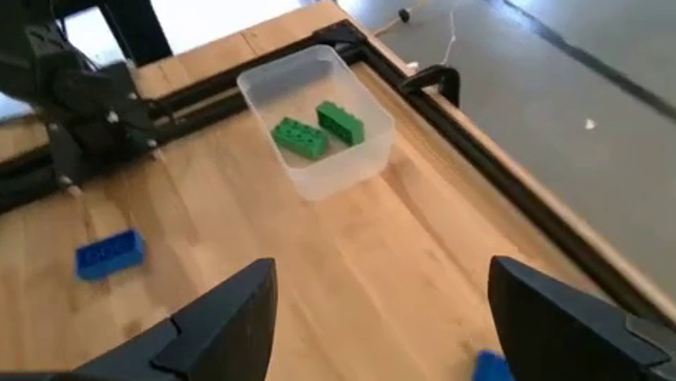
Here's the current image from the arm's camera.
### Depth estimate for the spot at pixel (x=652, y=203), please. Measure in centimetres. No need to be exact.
155

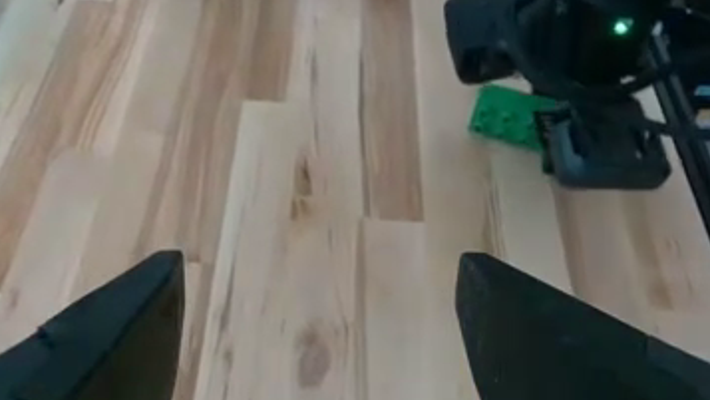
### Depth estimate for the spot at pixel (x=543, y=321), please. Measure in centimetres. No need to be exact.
8

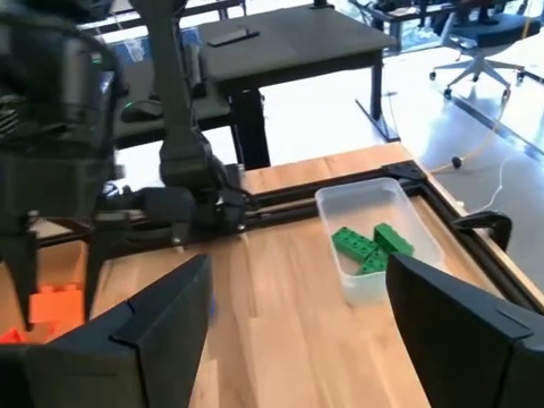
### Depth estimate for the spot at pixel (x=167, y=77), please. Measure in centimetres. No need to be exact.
49

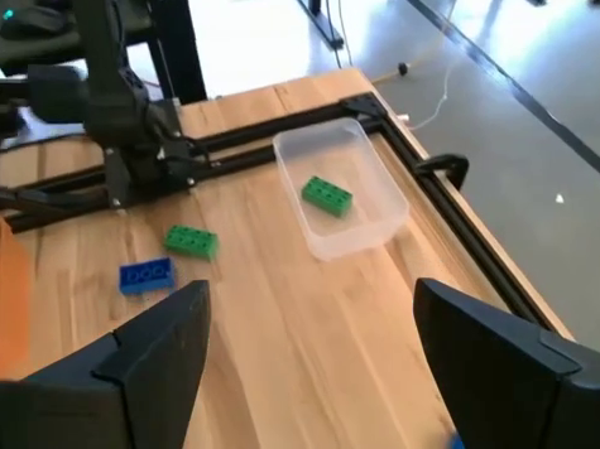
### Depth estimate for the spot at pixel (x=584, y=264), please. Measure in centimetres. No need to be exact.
160

